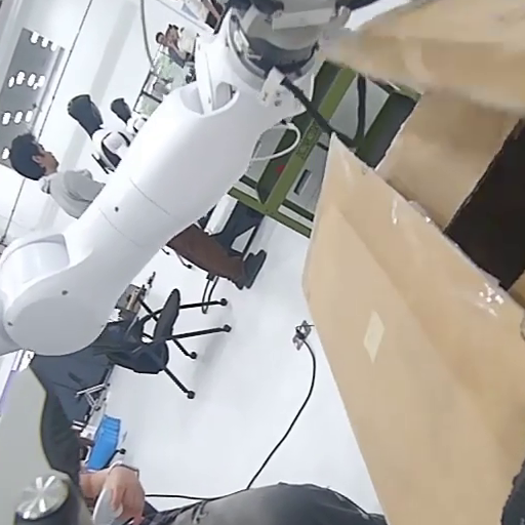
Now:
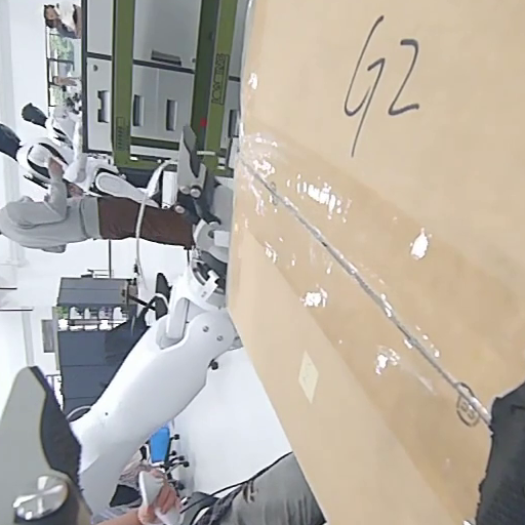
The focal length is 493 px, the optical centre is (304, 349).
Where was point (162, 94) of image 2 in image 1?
hidden
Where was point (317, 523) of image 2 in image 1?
out of view
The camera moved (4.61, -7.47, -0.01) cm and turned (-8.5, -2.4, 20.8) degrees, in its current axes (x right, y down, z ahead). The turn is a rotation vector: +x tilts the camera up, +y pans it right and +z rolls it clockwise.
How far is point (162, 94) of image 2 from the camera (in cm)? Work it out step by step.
Match in image 1: hidden, so can't triangulate
Estimated depth ≈ 183.9 cm
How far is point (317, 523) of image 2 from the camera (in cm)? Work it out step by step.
Match in image 1: out of view, so can't triangulate
Estimated depth ≈ 103.1 cm
